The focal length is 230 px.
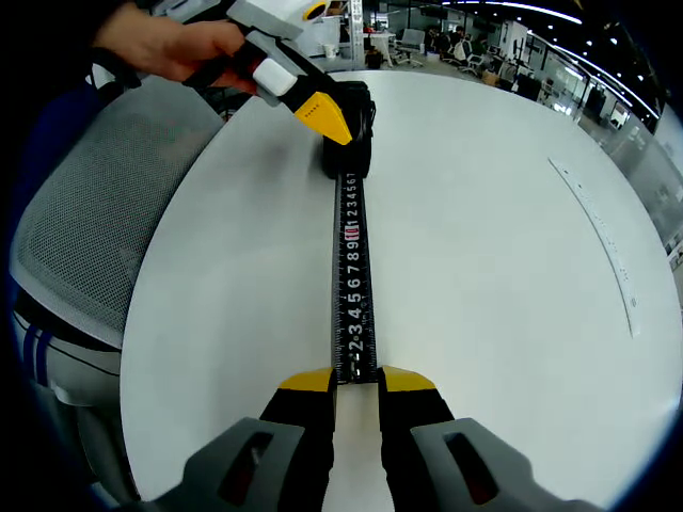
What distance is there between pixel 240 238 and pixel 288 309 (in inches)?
3.30

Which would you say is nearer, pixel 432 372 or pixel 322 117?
pixel 432 372

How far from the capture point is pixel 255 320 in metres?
0.146

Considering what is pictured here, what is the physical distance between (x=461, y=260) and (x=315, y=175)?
15.9 cm

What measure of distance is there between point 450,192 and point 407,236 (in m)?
0.073

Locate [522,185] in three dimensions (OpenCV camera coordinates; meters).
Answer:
(0.205, -0.090, 0.200)

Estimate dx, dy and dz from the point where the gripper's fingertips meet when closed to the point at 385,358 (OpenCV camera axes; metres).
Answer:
(0.018, -0.002, 0.002)

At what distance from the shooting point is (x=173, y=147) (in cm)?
25.1

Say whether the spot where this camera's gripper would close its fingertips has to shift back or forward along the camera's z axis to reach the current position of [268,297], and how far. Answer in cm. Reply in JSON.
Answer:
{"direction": "forward", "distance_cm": 2.9}

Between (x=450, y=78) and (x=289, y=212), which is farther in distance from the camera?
(x=450, y=78)

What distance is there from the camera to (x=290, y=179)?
217 millimetres

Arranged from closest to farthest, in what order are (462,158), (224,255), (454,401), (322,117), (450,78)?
1. (454,401)
2. (322,117)
3. (224,255)
4. (462,158)
5. (450,78)

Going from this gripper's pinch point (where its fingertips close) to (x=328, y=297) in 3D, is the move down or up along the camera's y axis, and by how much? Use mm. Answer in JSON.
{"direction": "up", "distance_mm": 38}

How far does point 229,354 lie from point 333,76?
623 millimetres

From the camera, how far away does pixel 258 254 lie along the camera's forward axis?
0.174 m

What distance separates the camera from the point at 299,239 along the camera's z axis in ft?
0.583

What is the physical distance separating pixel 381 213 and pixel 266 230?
0.099 metres

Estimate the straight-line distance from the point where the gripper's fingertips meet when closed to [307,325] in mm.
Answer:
40

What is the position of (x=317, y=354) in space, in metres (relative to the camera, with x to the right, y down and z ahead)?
(-0.020, 0.058, 0.133)

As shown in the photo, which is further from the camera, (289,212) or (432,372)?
(289,212)

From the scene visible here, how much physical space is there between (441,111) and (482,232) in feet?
0.852

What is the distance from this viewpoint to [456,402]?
109 mm

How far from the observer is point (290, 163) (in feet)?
0.763

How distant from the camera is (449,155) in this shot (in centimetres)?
22.5

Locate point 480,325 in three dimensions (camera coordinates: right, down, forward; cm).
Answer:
(9.0, 4.4, 13.2)

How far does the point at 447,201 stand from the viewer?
0.188 m

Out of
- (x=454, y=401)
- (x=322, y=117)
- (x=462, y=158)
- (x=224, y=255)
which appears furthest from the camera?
(x=462, y=158)
